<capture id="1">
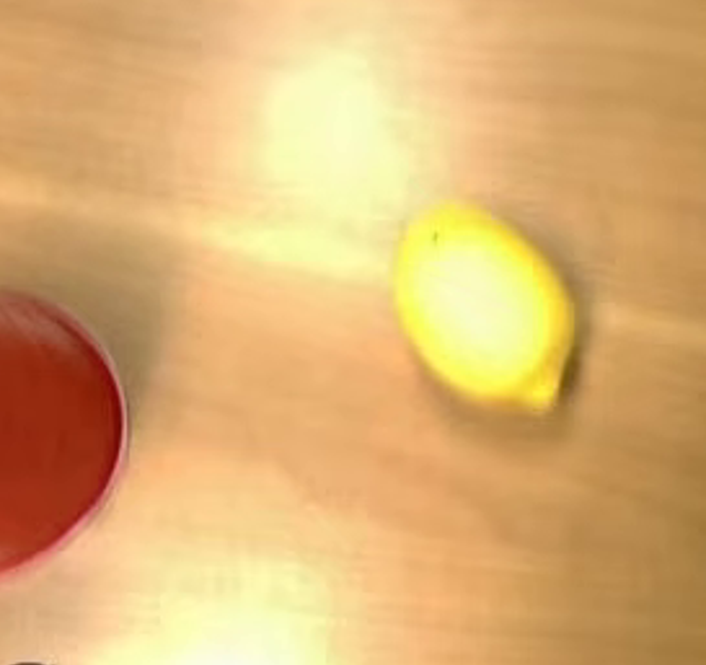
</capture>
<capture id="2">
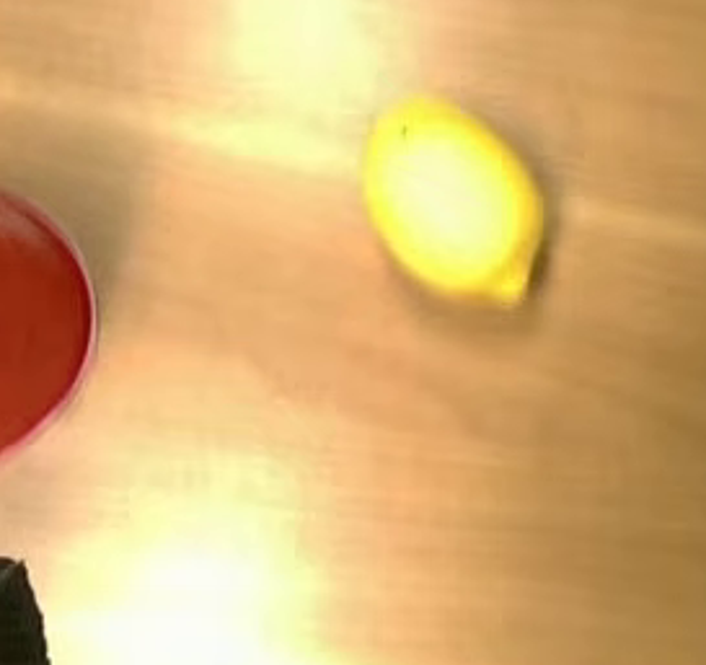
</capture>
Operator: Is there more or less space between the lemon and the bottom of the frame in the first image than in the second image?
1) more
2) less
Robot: 2
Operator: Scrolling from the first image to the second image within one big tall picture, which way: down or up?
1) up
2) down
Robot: 2
